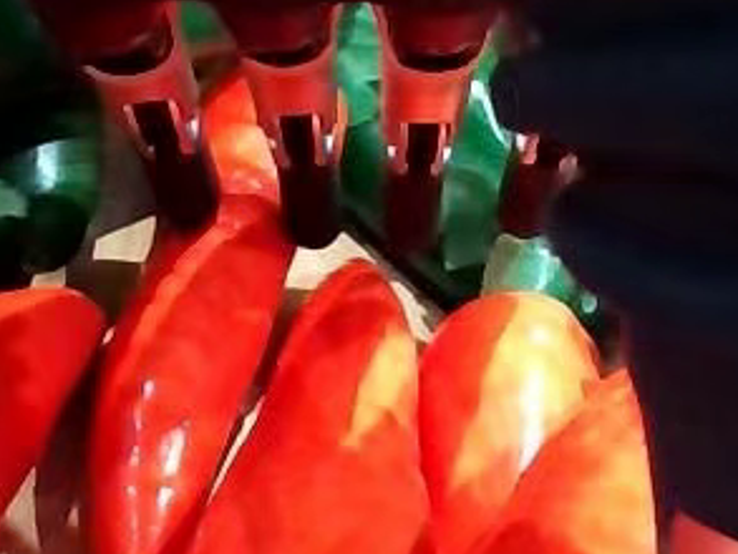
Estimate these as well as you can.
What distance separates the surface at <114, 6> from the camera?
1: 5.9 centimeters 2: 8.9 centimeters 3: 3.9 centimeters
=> 2: 8.9 centimeters
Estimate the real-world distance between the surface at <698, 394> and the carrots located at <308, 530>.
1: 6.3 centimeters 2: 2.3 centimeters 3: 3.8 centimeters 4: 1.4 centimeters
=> 1: 6.3 centimeters
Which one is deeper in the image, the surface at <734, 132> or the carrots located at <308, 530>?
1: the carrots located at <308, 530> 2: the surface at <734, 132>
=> 1: the carrots located at <308, 530>
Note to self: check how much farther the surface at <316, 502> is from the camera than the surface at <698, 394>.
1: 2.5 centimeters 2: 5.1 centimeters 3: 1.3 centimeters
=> 2: 5.1 centimeters
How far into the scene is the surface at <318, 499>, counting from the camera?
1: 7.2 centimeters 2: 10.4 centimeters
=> 2: 10.4 centimeters
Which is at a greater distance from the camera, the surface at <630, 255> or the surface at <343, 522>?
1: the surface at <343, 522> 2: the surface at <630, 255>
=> 1: the surface at <343, 522>
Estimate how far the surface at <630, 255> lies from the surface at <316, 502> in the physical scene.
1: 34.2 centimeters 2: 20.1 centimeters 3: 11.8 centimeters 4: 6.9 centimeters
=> 4: 6.9 centimeters
